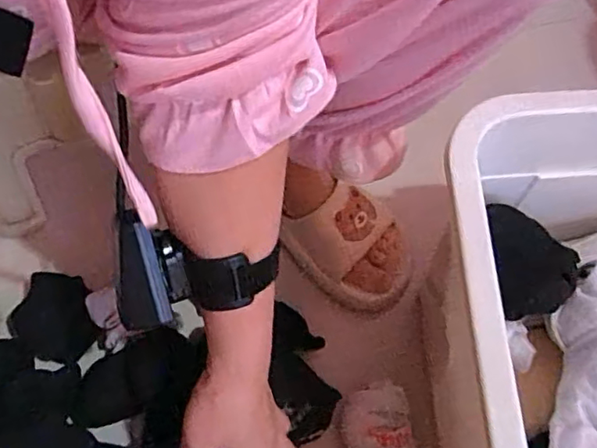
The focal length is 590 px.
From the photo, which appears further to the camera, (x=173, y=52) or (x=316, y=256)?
(x=316, y=256)

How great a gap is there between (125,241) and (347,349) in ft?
0.971

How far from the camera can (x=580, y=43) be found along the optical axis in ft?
2.652

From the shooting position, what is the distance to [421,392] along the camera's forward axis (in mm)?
566

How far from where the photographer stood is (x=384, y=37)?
10.61 inches

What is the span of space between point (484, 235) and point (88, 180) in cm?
43.1

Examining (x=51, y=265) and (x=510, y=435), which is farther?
(x=51, y=265)

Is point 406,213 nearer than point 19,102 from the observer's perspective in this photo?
No

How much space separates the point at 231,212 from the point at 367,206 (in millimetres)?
299

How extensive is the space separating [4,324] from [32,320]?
0.034 meters

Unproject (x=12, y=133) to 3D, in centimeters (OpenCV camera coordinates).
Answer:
(-25.8, -8.1, 54.4)

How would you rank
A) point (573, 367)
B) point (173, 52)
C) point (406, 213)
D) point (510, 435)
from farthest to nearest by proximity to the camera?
point (406, 213) > point (573, 367) > point (510, 435) > point (173, 52)

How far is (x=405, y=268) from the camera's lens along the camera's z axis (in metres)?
0.637

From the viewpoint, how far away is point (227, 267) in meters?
0.352

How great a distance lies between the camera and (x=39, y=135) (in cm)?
55.2

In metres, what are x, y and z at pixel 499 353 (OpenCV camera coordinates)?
(0.114, 0.074, 0.327)

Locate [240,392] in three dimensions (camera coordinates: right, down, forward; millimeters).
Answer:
(-39, 114, 394)

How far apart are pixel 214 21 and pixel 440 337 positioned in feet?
1.425

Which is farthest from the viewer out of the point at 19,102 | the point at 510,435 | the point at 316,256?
the point at 316,256

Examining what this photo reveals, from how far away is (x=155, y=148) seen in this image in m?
0.317

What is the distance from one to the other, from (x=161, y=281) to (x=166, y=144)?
92 mm

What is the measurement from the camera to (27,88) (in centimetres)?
49.8

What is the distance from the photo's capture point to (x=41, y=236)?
2.084 feet
